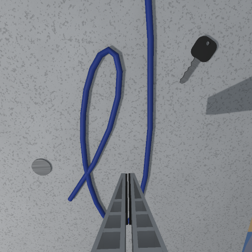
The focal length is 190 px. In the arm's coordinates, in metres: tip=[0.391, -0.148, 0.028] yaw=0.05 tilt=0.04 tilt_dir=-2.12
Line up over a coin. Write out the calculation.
Coin: at (41, 167)
Spot straight below the gripper: (128, 126)
Offset right in the image ≈ -0.106 m
Offset up in the image ≈ -0.052 m
Image right, in the arm's axes = (cos(yaw), sin(yaw)) = (cos(0.05), sin(0.05)) = (0.999, 0.050)
Image up, in the arm's axes = (-sin(yaw), cos(yaw)) = (-0.050, 0.999)
Move = offset right · image right + offset up · image up = -0.106 · (0.999, 0.050) + (-0.052) · (-0.050, 0.999) = (-0.103, -0.057) m
New position = tip + move = (0.391, -0.148) + (-0.103, -0.057) = (0.288, -0.205) m
Length of the move = √((-0.103)² + (-0.057)²) = 0.118 m
Lined up already (within 0.02 m)? 0.118 ≥ 0.02, so no
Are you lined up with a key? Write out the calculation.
Key: at (200, 54)
Spot straight below the gripper: (128, 126)
Offset right in the image ≈ 0.069 m
Offset up in the image ≈ 0.075 m
Image right, in the arm's axes = (cos(yaw), sin(yaw)) = (cos(0.05), sin(0.05)) = (0.999, 0.050)
Image up, in the arm's axes = (-sin(yaw), cos(yaw)) = (-0.050, 0.999)
Move = offset right · image right + offset up · image up = 0.069 · (0.999, 0.050) + 0.075 · (-0.050, 0.999) = (0.065, 0.078) m
New position = tip + move = (0.391, -0.148) + (0.065, 0.078) = (0.456, -0.070) m
Length of the move = √(0.065² + 0.078²) = 0.102 m
Lined up (within 0.02 m)? 0.102 ≥ 0.02, so no
